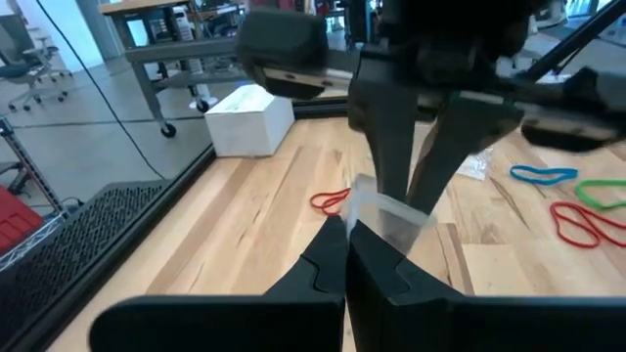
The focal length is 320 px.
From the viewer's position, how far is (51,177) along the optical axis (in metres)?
2.321

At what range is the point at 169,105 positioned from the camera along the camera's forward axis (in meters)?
3.386

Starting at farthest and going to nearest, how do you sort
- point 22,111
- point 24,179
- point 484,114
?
point 22,111 > point 24,179 > point 484,114

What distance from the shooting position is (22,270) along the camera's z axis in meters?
0.589

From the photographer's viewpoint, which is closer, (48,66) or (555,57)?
(555,57)

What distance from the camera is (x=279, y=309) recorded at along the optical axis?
0.113 ft

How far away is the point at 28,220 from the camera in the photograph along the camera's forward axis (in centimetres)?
100.8

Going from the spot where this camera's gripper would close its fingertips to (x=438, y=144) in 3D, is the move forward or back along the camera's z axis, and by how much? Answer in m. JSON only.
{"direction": "forward", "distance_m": 0.029}

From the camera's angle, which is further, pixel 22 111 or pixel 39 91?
pixel 39 91

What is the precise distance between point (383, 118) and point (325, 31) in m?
0.051

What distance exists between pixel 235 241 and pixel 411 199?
266mm

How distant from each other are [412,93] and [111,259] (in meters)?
0.358

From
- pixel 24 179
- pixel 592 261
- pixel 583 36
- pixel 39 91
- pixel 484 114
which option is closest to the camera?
pixel 484 114

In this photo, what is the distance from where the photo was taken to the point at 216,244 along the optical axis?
1.188 feet

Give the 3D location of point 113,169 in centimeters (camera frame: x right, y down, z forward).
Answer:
(-147.6, -6.9, 230.2)

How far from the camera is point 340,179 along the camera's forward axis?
0.445 meters

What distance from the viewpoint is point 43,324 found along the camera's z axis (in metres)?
0.275

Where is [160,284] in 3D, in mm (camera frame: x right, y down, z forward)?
(-157, 107, 320)

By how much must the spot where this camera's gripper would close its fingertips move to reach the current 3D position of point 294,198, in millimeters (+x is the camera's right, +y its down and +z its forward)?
(-37, 7, 310)

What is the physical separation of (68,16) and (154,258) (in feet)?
19.022

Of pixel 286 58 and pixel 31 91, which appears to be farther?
pixel 31 91

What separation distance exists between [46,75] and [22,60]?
292 mm

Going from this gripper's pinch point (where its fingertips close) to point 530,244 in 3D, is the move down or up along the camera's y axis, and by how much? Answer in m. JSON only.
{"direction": "down", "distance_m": 0.045}

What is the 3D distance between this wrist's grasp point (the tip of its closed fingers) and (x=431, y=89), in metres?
0.084

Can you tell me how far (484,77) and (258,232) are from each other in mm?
291

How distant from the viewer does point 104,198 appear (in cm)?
78.6

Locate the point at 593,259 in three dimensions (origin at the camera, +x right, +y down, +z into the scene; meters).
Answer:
(0.248, 0.072, 0.280)
